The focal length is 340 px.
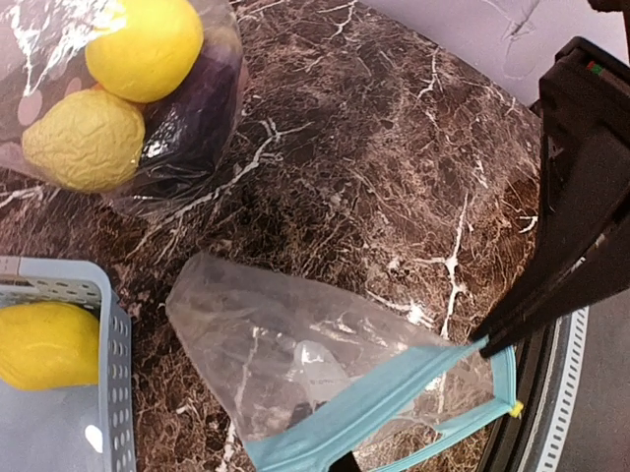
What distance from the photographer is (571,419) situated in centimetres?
27.0

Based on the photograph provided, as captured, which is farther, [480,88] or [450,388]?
[480,88]

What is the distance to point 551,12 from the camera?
15.65 inches

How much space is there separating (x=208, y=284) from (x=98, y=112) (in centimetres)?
15.0

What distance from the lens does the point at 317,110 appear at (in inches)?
14.15

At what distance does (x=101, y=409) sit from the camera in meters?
0.133

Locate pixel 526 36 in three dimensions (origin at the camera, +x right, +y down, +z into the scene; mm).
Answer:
(413, -378, 464)

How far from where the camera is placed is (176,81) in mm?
184

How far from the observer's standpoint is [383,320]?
0.902ft

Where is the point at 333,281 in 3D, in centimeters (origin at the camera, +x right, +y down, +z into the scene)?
(2.2, 3.7, 28.1)

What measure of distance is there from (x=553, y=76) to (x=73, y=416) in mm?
330

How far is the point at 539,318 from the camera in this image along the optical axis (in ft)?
0.265

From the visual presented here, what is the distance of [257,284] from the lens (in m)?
0.264

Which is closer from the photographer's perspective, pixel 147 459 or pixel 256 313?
pixel 147 459

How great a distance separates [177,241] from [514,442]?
0.261m

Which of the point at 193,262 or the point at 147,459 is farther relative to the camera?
the point at 193,262

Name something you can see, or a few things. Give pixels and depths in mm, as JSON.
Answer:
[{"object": "table", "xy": [413, 138], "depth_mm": 378}, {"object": "zip-top bag", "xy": [295, 364], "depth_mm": 239}, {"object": "eggplant", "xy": [202, 98], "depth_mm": 209}]

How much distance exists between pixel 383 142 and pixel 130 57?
0.918 ft
